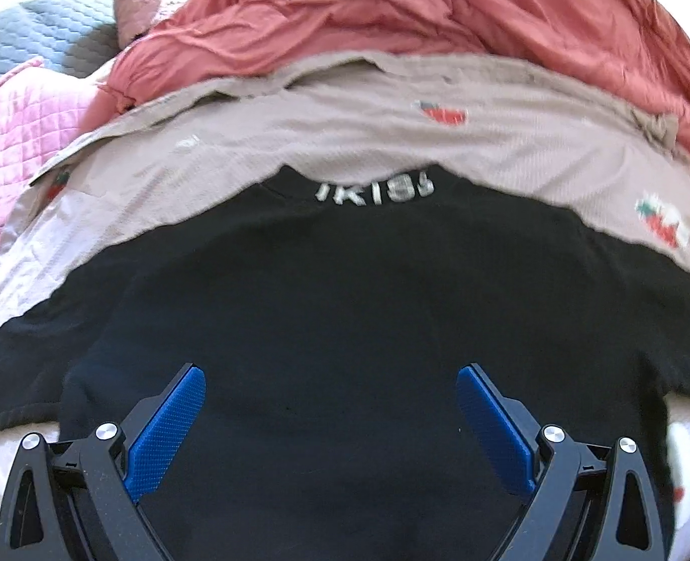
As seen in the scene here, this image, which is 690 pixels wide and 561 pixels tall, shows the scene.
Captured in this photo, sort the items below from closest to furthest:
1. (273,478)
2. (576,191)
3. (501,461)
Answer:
(501,461)
(273,478)
(576,191)

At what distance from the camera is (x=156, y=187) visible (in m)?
0.278

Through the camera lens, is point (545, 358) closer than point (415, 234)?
Yes

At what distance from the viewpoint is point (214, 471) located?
0.123 metres

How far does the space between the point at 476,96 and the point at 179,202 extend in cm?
38.8

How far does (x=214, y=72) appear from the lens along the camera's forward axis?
369 millimetres

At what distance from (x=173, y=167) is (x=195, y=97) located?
15.5 centimetres

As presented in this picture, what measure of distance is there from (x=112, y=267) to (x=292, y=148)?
20.0cm

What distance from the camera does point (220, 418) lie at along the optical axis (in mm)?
142

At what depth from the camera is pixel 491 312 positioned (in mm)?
169

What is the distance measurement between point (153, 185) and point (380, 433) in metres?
0.323

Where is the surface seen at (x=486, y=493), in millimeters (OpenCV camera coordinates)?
(70, 102, 112)

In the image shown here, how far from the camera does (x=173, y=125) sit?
1.166 ft

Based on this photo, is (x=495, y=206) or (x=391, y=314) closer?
(x=391, y=314)

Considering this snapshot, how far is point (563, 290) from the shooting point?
0.172m

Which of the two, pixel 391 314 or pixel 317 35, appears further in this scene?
pixel 317 35

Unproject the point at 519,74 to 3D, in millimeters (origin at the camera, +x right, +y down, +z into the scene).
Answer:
(278, -321, 348)

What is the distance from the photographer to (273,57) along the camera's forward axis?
0.371m

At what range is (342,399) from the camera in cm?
14.8

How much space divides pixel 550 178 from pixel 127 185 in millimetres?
466

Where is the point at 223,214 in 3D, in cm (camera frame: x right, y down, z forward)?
(-9.5, -5.2, 22.7)

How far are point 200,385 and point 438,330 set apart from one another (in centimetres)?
12.4

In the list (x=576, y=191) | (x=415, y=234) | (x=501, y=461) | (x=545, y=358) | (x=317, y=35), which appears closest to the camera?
(x=501, y=461)
